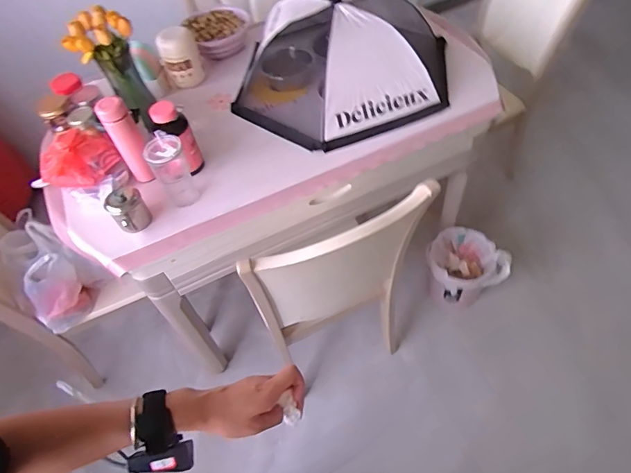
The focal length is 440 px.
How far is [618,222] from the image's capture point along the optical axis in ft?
6.244

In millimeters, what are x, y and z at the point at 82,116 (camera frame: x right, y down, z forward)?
(-616, -318, 1149)

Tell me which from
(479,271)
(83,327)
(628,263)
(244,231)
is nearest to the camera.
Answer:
(244,231)

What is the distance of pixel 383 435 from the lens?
1.381 meters

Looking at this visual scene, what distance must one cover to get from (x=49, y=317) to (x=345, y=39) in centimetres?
110.8

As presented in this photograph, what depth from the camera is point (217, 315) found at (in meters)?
1.727

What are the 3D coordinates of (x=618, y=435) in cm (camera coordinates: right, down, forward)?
(110.6, 72.9, 159.2)

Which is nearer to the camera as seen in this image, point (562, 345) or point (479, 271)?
point (479, 271)

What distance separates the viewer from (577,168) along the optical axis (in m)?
1.973

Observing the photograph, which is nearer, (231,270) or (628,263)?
(231,270)

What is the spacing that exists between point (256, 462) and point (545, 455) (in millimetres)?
1124

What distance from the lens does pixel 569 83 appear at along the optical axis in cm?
197.8

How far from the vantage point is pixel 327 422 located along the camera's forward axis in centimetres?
142.6

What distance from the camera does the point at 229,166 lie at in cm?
115.4

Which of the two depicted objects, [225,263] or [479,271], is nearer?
[225,263]

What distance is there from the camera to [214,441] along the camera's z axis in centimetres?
140.2

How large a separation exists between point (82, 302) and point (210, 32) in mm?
925

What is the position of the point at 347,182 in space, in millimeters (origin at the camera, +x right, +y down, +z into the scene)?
(82, -138, 1102)

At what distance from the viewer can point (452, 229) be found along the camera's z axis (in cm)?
155.6

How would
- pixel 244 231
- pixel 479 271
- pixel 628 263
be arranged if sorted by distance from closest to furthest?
1. pixel 244 231
2. pixel 479 271
3. pixel 628 263

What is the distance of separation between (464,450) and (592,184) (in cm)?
135.2

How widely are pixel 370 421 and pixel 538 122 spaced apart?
152.5 centimetres

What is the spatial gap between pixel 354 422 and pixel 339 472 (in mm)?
154
